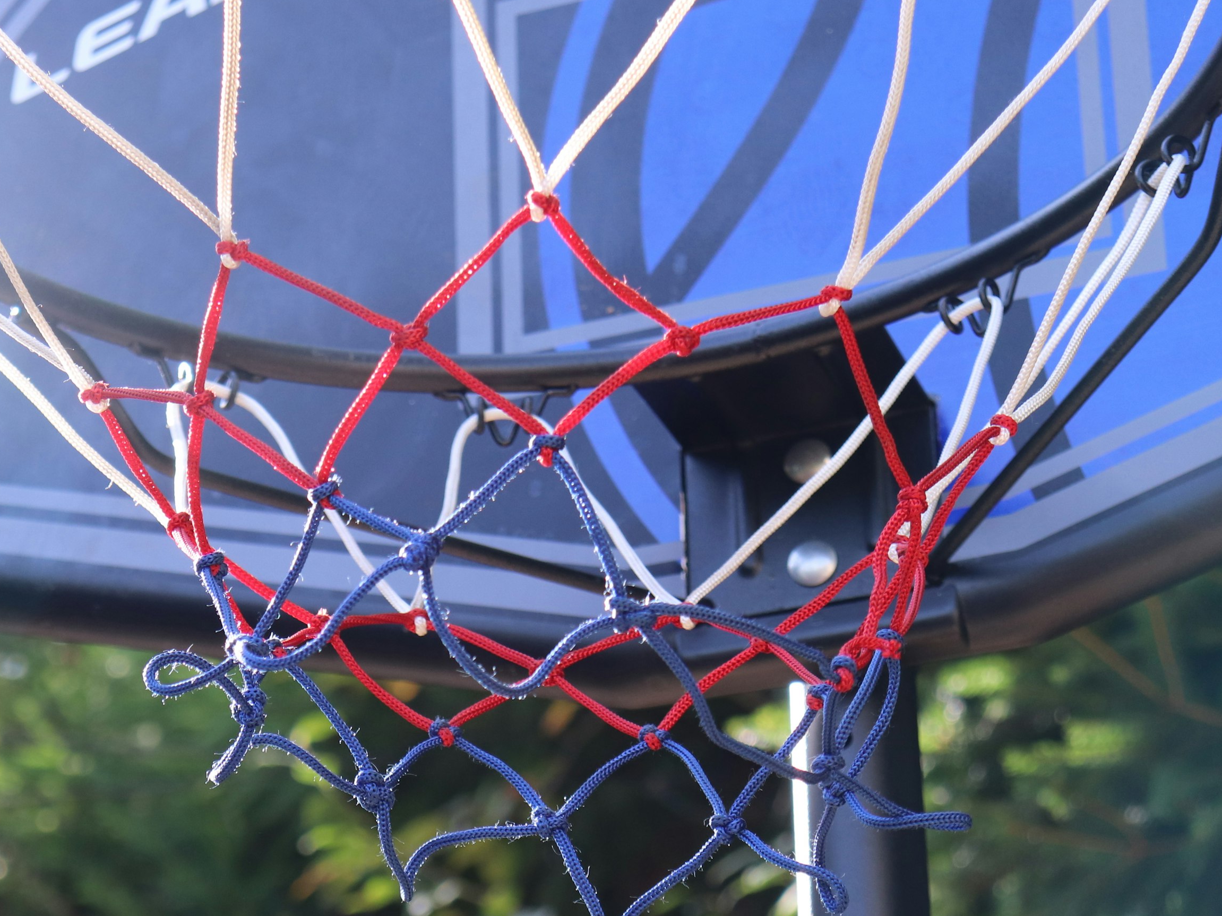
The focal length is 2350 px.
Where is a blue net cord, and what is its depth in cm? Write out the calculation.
Pixel: (613, 624)
Opposite edges: (149, 661), (962, 814)
Size in the image = sqrt((962 - 149)**2 + (814 - 661)**2) = 827 px
Physical size ~ 25.0 cm
Depth = focal length * physical size / size in the image = 2350 * 25.0 / 827 = 71.0 cm
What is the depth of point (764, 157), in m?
0.88
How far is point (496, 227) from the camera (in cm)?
94.3
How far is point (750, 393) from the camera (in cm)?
80.4
